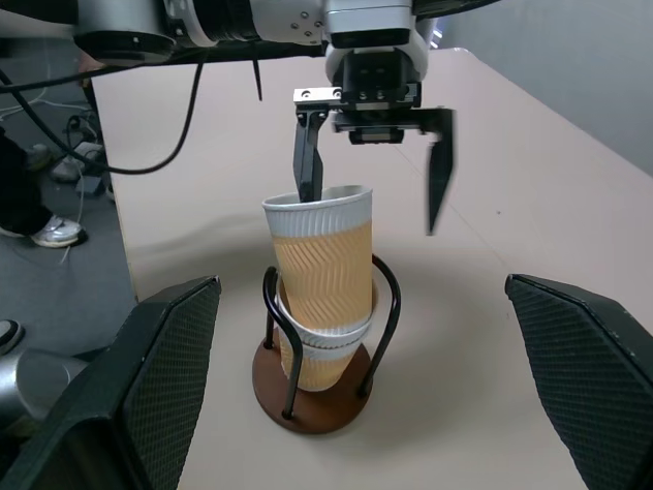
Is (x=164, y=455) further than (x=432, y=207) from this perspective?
No

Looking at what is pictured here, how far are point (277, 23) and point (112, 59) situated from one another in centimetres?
12.4

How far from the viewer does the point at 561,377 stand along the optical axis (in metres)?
0.082

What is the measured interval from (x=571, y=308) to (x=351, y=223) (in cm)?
16.1

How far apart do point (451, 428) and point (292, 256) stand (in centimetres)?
21.0

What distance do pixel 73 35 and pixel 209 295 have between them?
0.281m

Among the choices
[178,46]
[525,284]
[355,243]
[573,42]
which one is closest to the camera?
[525,284]

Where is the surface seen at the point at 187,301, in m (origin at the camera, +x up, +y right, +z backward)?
(-0.011, -0.028, -0.081)

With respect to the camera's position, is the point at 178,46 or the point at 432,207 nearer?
the point at 432,207

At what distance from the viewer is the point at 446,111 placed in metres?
0.252

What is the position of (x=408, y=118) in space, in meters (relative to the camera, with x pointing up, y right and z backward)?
(0.081, 0.053, -0.261)

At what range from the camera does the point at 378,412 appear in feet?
1.096

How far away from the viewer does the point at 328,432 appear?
1.043ft

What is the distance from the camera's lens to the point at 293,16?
28.0 centimetres

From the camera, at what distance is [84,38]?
273 millimetres

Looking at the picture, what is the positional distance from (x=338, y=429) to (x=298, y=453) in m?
0.037

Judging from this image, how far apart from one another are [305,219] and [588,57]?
3.156 feet

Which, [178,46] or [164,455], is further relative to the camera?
[178,46]

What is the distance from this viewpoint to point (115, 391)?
58 millimetres

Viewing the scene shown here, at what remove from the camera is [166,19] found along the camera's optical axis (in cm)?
28.5

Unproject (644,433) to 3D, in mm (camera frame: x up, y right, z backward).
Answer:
(-28, 48, -61)

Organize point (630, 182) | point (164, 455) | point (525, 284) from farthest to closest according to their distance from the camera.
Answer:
point (630, 182), point (525, 284), point (164, 455)

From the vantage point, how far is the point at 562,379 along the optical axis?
0.266 feet
